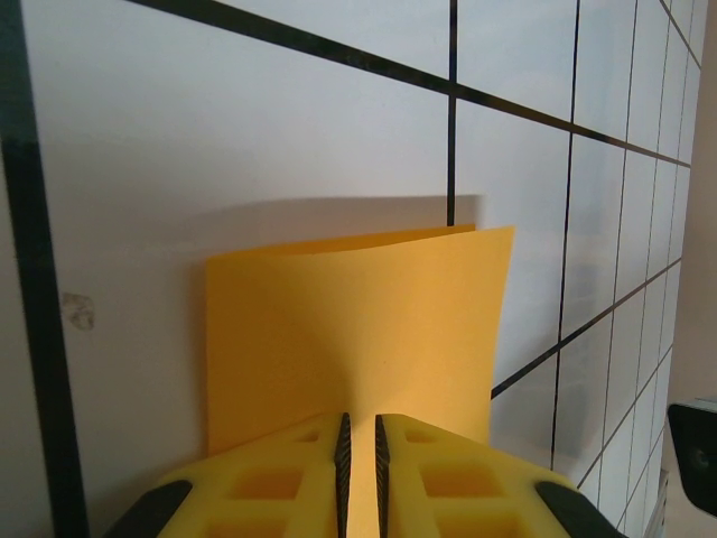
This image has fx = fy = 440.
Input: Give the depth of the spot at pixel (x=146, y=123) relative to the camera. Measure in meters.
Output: 0.064 m
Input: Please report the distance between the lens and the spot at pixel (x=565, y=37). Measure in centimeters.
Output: 18.0 cm
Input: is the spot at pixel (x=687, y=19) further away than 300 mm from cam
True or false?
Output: true
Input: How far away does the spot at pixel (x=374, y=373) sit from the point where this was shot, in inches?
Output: 4.1 in
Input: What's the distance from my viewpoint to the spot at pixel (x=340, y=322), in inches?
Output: 3.7 in
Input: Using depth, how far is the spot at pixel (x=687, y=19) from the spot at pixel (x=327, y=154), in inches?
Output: 17.8 in
